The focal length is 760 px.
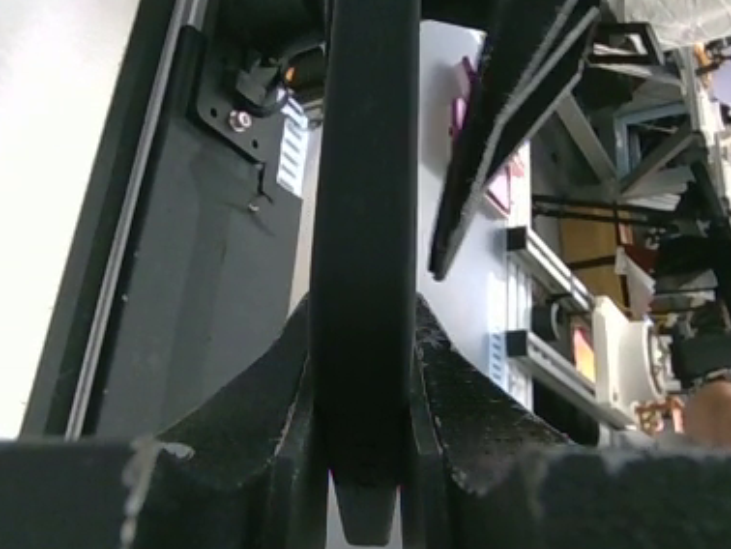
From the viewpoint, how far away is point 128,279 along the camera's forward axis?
39.9cm

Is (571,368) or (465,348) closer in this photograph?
(465,348)

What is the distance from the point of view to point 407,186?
3.65 inches

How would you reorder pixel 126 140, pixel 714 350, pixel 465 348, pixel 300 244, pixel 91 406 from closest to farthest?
pixel 91 406
pixel 126 140
pixel 300 244
pixel 465 348
pixel 714 350

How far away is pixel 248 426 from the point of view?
84 mm

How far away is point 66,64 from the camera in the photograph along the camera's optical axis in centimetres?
38.1

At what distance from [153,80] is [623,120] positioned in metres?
3.992

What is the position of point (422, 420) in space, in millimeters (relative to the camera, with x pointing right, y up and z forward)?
(6, -16, 86)

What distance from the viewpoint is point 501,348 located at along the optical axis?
82.8 cm

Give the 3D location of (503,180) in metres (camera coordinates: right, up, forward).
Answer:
(0.156, 0.107, 0.854)

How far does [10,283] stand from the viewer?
0.342 metres

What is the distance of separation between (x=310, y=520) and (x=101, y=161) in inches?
13.54

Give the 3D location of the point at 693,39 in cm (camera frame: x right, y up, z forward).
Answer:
(87.1, 62.3, 195.6)

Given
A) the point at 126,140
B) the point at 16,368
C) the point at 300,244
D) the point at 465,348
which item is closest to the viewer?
the point at 16,368

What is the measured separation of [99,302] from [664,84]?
3424 millimetres

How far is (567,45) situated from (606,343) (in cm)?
91.5

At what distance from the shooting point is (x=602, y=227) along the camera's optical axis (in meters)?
3.846

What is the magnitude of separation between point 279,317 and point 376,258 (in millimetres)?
414

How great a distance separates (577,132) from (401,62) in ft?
12.346

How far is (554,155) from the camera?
3577mm

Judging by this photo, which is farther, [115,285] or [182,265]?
[182,265]

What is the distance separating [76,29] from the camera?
15.33 inches

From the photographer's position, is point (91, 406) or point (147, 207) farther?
point (147, 207)
